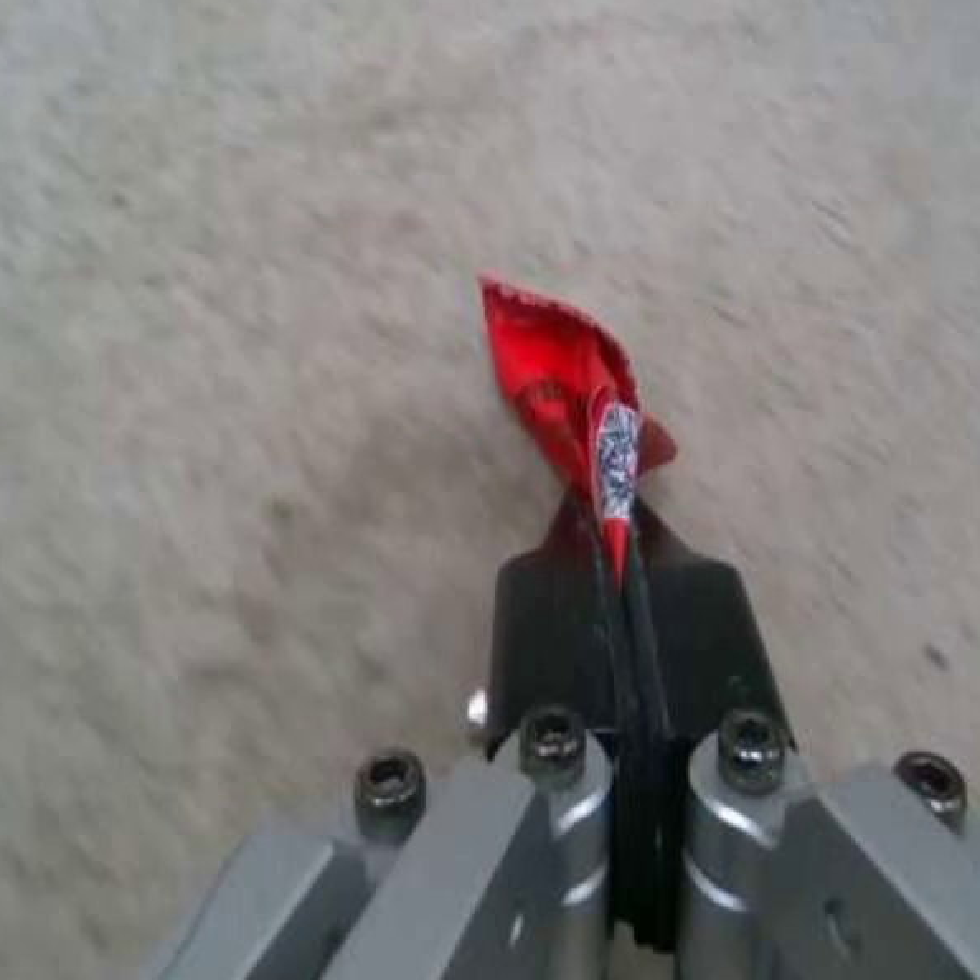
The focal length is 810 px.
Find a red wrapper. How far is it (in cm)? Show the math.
Position in the image: (565, 372)
Edge pixels: (535, 440), (633, 379)
Apparent size = sqrt((633 - 535)**2 + (440 - 379)**2) = 115 px
True size ~ 2.1 cm
Depth = focal length * true size / apparent size = 810 * 2.1 / 115 = 14.8 cm
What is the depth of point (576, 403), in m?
0.16
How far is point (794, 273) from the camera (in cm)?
22.6
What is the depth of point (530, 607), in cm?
12.0
